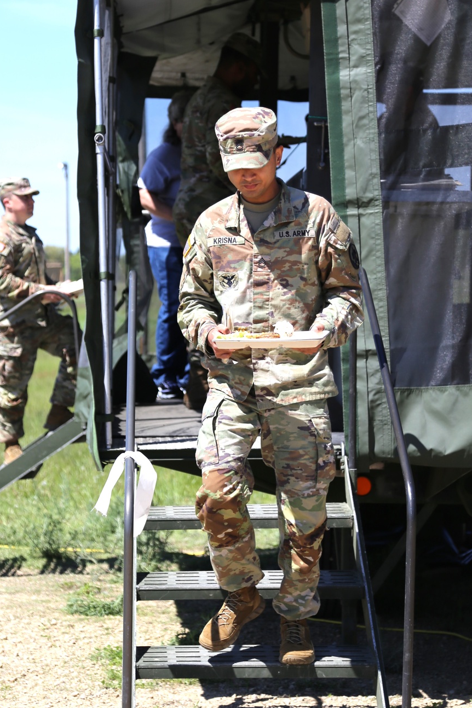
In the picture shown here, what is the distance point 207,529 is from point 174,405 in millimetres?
2767

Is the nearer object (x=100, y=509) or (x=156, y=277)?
(x=100, y=509)

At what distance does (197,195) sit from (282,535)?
263 centimetres

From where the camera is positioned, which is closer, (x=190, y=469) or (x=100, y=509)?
(x=100, y=509)

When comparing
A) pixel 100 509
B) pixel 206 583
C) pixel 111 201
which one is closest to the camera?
pixel 100 509

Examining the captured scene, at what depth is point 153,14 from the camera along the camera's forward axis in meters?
5.75

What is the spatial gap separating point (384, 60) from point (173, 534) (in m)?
4.28

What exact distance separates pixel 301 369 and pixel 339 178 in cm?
114

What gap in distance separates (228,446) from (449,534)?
3804 mm

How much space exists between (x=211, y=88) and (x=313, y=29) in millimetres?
894

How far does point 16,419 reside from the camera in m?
6.78

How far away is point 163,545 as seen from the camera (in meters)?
6.83

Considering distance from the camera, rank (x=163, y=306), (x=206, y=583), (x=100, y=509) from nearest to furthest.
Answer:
(x=100, y=509)
(x=206, y=583)
(x=163, y=306)

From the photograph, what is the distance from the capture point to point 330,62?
4185 millimetres

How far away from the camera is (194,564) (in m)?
6.49

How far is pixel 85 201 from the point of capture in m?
4.42

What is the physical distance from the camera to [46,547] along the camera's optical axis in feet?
22.1

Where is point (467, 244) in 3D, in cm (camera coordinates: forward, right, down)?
(419, 99, -47)

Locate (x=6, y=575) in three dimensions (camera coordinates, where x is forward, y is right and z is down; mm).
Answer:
(6377, -1481, 1431)

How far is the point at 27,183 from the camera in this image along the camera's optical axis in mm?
6931

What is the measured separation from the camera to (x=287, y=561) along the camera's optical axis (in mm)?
3499

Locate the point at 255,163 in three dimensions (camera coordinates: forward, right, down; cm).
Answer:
(331, 7, -64)
